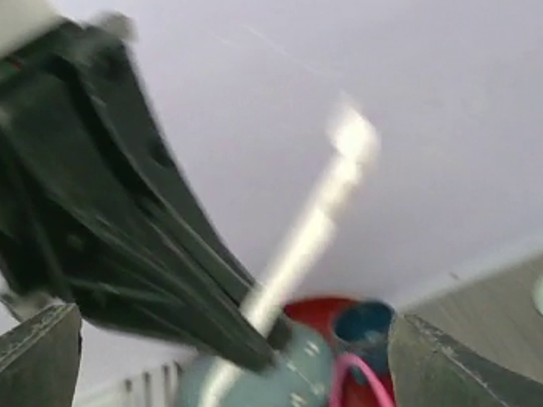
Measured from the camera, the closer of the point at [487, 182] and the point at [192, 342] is the point at [192, 342].
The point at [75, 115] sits 19.6 centimeters from the camera.
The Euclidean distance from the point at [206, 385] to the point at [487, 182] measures 44.5 centimeters.
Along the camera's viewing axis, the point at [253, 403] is 74.4 centimeters out.
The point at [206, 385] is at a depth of 77.8 centimeters.
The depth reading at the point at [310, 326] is 83.0 centimeters.
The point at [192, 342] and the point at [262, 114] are 51.6 centimeters apart.
